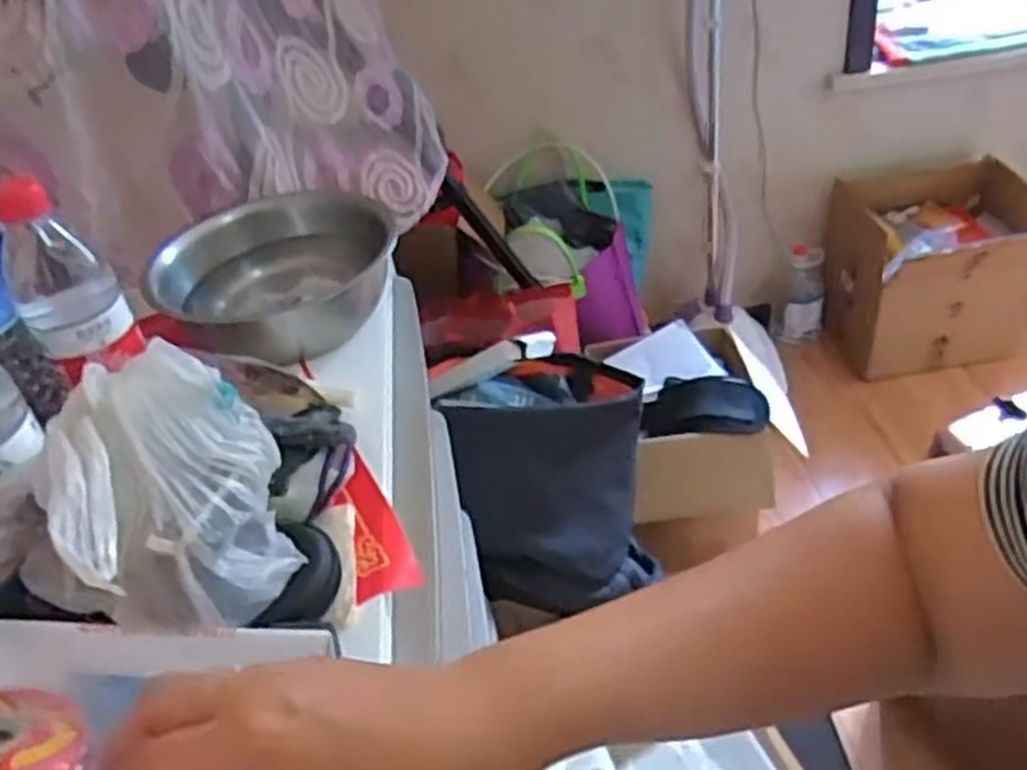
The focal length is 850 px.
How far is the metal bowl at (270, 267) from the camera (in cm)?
74.8
